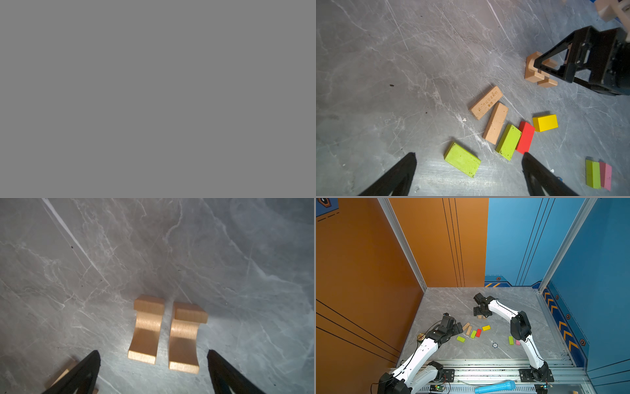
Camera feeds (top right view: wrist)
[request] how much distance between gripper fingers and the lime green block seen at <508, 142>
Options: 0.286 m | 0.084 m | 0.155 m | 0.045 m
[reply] 0.155 m
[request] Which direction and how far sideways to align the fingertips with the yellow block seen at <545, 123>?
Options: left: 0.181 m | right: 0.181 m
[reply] right: 0.181 m
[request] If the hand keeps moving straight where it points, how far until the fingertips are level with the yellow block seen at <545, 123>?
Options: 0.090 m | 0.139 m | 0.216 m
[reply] 0.139 m
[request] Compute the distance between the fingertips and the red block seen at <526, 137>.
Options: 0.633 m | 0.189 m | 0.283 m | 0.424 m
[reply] 0.189 m
